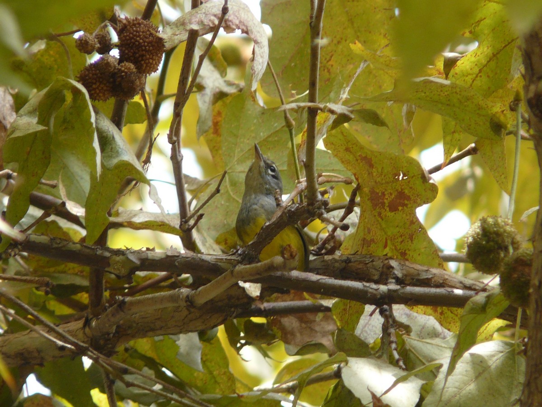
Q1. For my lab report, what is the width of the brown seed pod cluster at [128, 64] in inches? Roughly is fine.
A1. Roughly 2 inches

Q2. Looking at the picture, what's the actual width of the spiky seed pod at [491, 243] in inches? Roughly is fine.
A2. Roughly 1 inch

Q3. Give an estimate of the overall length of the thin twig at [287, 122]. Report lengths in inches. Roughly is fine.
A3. Roughly 3 inches

